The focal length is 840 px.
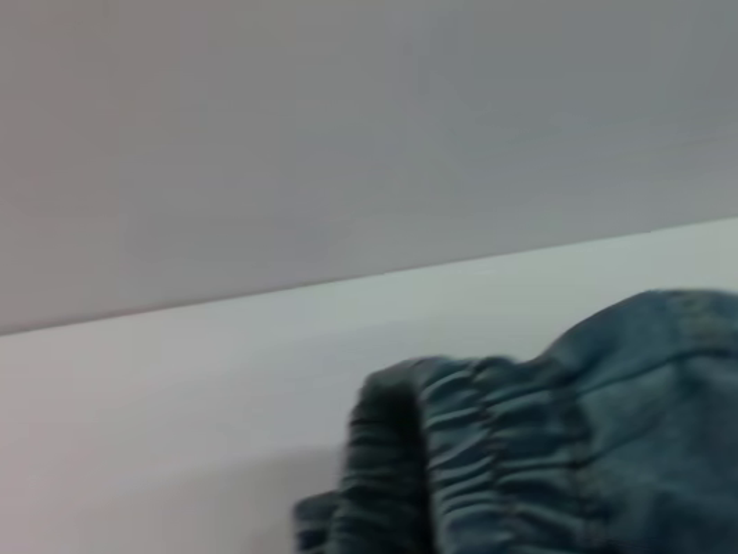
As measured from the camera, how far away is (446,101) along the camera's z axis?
0.345 m

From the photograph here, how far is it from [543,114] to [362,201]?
0.087 m

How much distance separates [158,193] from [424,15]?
0.412 feet

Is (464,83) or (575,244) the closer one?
(464,83)

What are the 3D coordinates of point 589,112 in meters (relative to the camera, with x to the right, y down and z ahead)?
(0.097, -0.072, 0.369)

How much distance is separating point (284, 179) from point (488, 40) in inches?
3.91

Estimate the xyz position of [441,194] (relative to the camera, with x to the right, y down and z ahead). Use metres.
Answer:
(0.032, -0.037, 0.379)

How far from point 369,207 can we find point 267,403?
97mm

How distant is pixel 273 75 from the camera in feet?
1.035

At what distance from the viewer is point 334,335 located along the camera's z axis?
373 millimetres

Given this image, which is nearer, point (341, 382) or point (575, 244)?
point (341, 382)

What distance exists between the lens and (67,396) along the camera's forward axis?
0.345 metres

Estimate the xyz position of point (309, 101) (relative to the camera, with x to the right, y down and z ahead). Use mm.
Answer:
(-23, -68, 327)

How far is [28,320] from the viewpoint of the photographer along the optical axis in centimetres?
36.8

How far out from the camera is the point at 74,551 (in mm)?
294

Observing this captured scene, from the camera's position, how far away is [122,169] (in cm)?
32.7

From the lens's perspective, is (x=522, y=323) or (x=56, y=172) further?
(x=522, y=323)

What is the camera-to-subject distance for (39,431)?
332 millimetres

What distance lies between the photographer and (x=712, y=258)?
419 millimetres

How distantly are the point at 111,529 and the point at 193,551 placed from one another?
0.101 ft

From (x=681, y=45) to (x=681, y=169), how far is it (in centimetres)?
7.2
